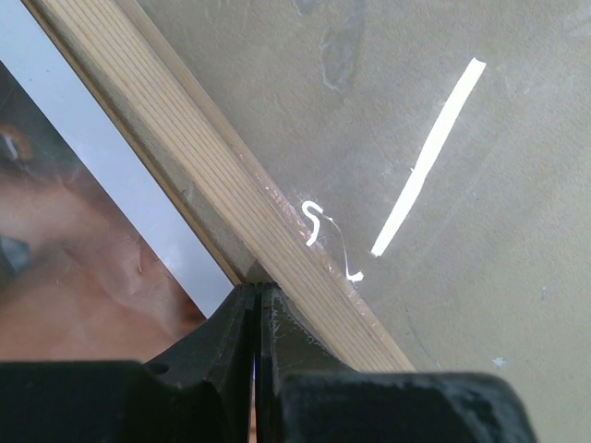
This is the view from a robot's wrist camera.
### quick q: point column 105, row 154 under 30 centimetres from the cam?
yes

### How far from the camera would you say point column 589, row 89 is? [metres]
0.154 metres, roughly.

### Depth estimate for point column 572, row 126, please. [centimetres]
Depth: 15.7 centimetres.

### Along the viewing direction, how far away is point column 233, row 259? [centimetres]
Roughly 14.6 centimetres from the viewpoint.

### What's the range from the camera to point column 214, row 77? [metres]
Depth: 0.131 metres.

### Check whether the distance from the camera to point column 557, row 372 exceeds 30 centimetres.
no

